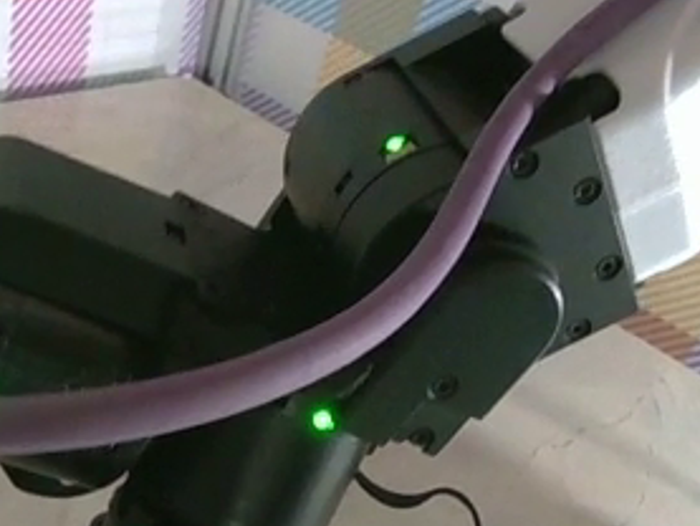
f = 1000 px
sensor-to-spot at pixel column 183, row 140 distance:
86.9 cm
farther-by the spot at pixel column 355, row 446 vs the spot at pixel column 428, row 256:
6.4 cm
d_depth(the spot at pixel column 319, row 21, the spot at pixel column 66, row 317):
79.3 cm
depth to the spot at pixel column 319, row 312:
23.2 cm
estimated depth of the spot at pixel column 150, row 147:
83.6 cm
range the spot at pixel column 428, row 256 to the spot at pixel column 355, row 446:
8.0 cm
